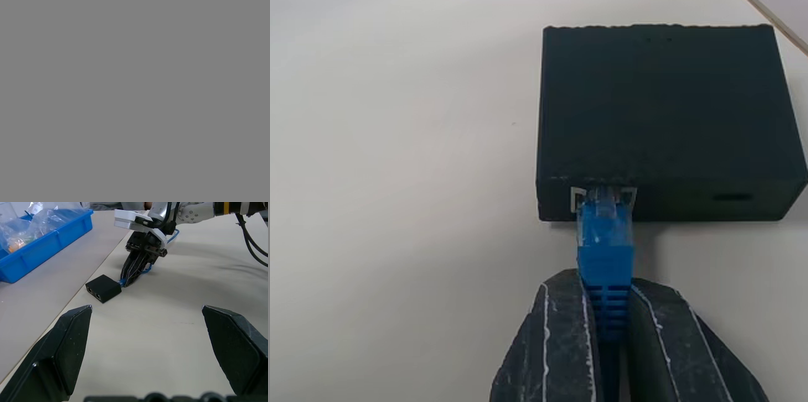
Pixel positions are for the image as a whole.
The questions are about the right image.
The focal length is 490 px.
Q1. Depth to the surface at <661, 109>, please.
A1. around 102 mm

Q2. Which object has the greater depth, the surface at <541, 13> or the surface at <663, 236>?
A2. the surface at <541, 13>

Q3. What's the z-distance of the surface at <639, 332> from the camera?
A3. around 76 mm

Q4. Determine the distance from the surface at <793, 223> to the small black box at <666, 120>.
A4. around 38 mm

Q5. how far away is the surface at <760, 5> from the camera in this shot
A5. around 146 mm

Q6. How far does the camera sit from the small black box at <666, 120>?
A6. around 100 mm

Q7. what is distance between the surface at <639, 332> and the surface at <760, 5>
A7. around 116 mm

